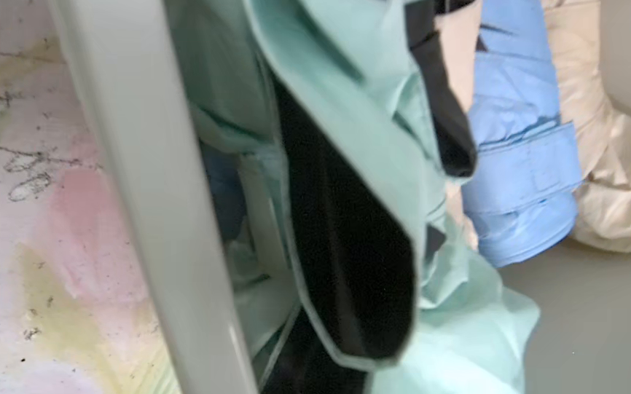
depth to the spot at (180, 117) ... 7.5 cm.
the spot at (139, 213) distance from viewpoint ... 7.5 cm.
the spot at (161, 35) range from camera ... 7.1 cm.
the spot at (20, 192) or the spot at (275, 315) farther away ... The spot at (20, 192).
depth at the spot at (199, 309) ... 8.2 cm.
